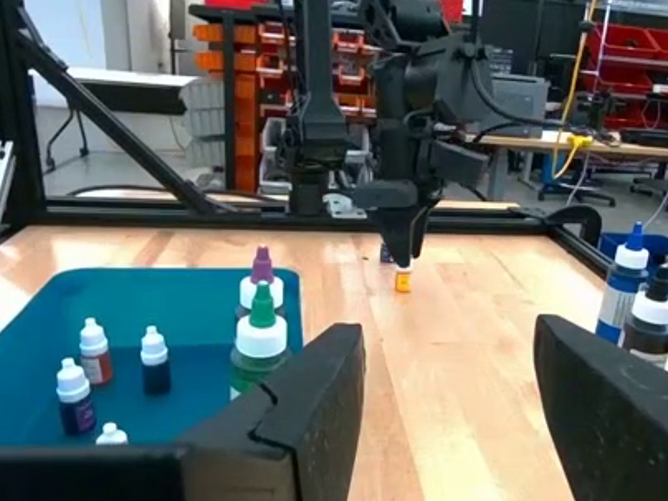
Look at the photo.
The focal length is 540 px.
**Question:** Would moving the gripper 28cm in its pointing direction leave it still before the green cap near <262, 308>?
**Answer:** no

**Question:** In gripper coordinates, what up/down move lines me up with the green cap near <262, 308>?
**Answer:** The gripper's vertical error to the green cap near <262, 308>, expressed in its own frame, is 3.2in down.

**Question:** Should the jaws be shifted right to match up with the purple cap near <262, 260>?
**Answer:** no

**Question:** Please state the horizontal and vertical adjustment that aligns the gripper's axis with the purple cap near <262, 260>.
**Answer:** It's 3.9in left and 3.0in down in the gripper's frame.

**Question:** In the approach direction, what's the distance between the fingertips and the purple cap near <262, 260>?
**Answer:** The purple cap near <262, 260> is 8.8in ahead.

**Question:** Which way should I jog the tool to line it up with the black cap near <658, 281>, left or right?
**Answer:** Right, as far as I can tell.

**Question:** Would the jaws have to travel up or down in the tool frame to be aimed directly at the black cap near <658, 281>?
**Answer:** In gripper coordinates, pointing straight at the black cap near <658, 281> requires the gripper to move down.

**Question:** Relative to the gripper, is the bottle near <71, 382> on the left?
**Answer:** yes

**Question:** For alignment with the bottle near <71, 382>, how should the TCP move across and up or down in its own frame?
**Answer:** To center the bottle near <71, 382> on the tool axis, the gripper moves 8.3in left and 5.5in down.

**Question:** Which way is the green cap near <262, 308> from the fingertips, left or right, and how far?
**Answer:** Maybe 3.4in left.

